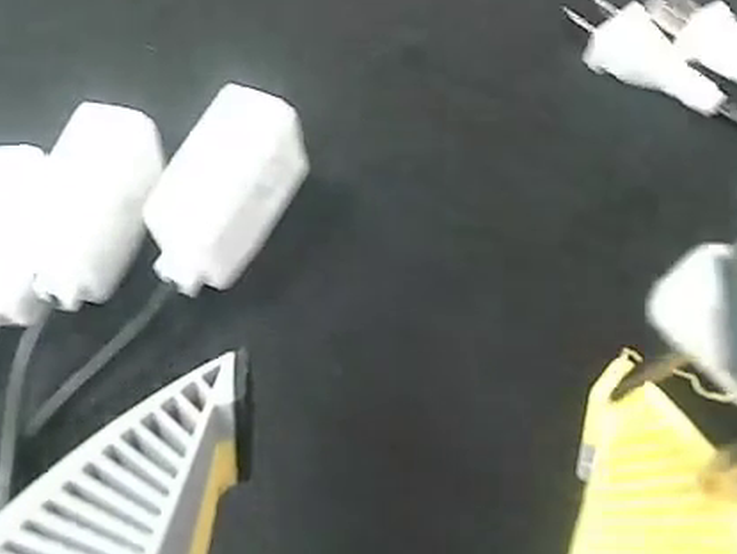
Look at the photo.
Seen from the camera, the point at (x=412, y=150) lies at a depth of 263 mm.
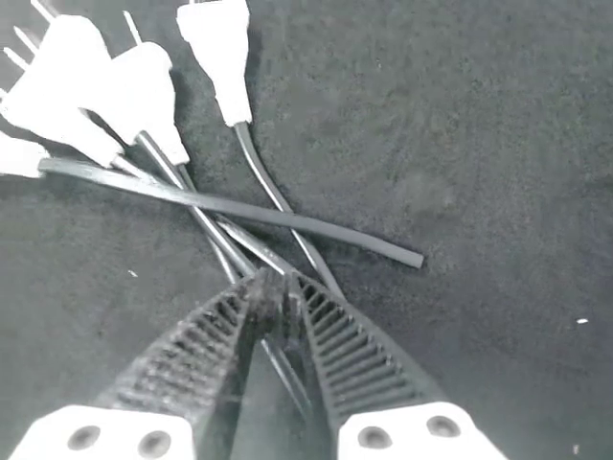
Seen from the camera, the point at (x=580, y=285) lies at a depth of 135 mm.
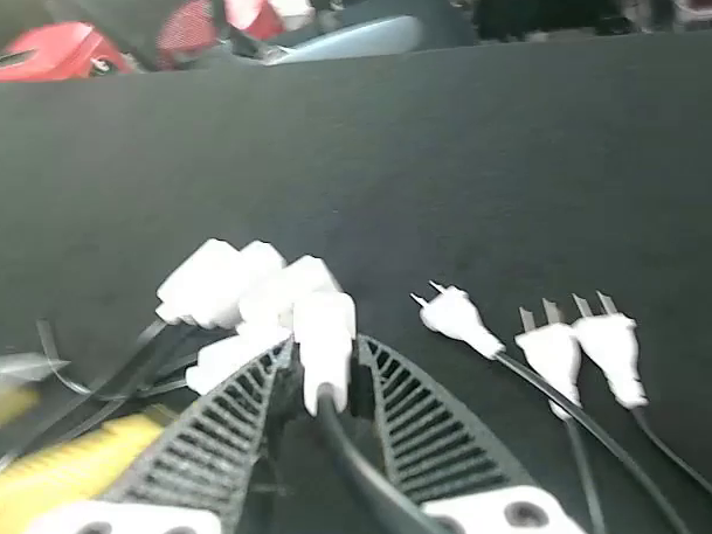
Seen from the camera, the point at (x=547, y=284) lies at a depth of 265 mm.
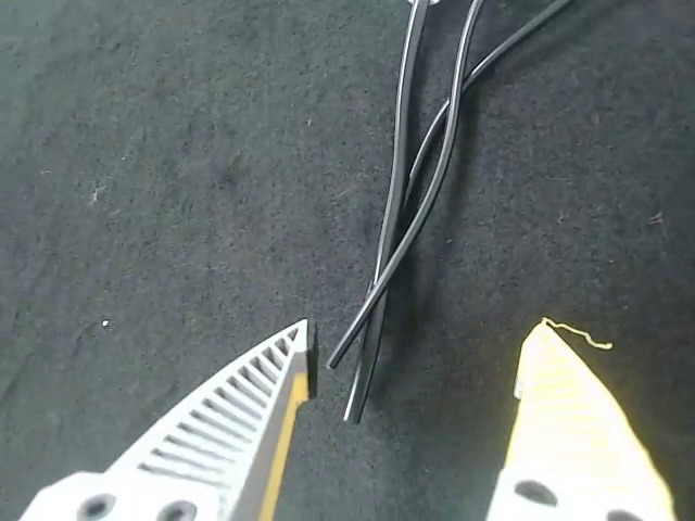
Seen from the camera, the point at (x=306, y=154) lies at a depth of 172 mm.
